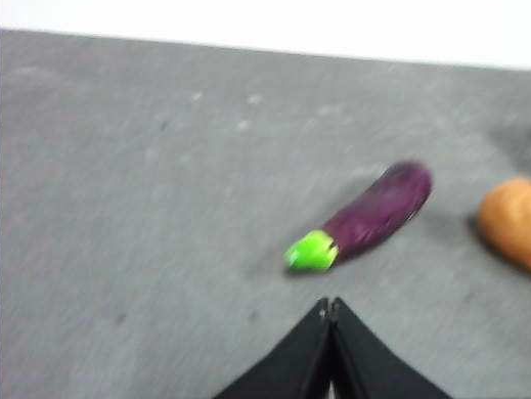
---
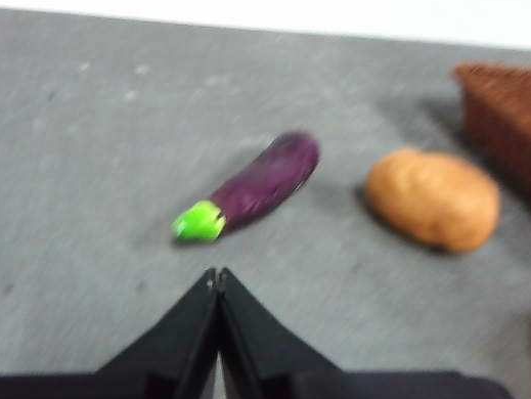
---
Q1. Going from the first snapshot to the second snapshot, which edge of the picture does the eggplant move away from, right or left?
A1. right

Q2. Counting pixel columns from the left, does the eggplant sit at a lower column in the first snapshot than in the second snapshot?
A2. no

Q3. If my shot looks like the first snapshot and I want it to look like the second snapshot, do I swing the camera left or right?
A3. right

